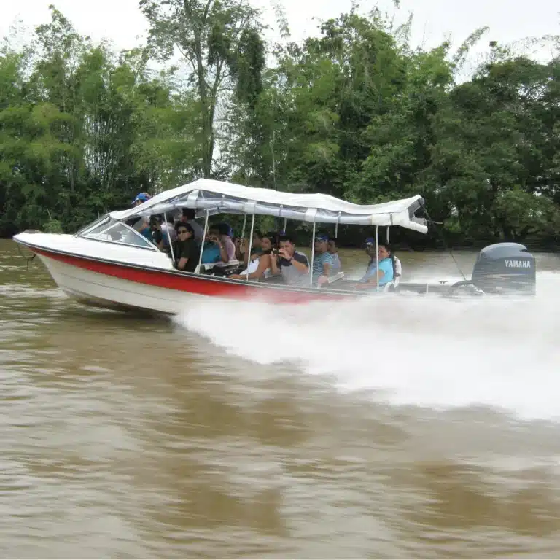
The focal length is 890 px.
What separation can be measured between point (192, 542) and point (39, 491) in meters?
1.21

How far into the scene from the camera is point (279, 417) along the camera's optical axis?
24.7 feet

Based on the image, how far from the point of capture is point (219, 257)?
43.1ft

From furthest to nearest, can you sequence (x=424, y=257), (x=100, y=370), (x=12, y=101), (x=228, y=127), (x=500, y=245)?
(x=12, y=101), (x=228, y=127), (x=424, y=257), (x=500, y=245), (x=100, y=370)

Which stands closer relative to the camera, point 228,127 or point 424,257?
point 424,257

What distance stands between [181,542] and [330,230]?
11.1m

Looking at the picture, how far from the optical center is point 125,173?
51.6 metres

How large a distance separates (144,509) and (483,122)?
37665 mm

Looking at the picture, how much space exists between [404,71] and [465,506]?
4474 cm

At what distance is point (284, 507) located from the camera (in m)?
5.24

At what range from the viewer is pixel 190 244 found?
497 inches

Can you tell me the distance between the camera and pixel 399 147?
42781 mm

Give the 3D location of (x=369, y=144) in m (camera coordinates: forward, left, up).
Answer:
(45.81, -4.58, 6.97)

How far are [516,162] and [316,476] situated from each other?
119 feet

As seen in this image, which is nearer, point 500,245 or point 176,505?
point 176,505

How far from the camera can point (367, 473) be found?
5.93 m

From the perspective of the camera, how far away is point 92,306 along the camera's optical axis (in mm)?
13484

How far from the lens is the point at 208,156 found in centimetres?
4312

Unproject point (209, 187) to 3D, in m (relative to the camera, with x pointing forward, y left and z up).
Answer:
(12.36, 0.97, 1.28)

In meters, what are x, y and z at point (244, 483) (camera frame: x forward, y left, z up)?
(5.67, 0.22, -1.29)

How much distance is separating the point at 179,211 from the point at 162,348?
2798mm

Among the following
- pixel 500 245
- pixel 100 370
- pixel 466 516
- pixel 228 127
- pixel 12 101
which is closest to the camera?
pixel 466 516
